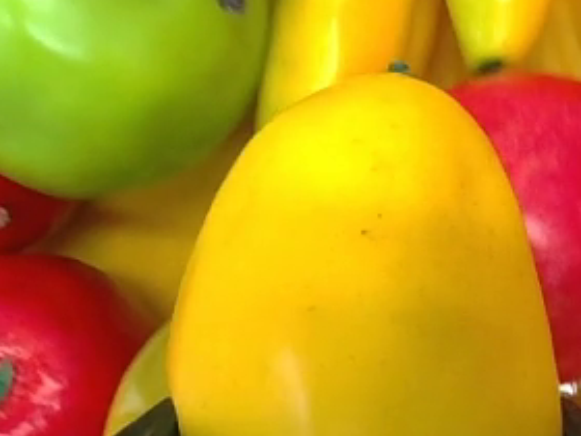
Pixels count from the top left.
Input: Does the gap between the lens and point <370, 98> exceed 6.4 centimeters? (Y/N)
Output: Y
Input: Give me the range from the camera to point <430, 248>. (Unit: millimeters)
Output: approx. 109 millimeters
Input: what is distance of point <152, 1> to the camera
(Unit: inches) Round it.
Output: approx. 7 inches
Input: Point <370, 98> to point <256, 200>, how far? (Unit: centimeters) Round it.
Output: approx. 2 centimeters
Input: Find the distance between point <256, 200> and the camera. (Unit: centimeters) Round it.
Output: approx. 12 centimeters
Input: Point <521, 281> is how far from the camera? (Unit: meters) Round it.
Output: approx. 0.12 meters
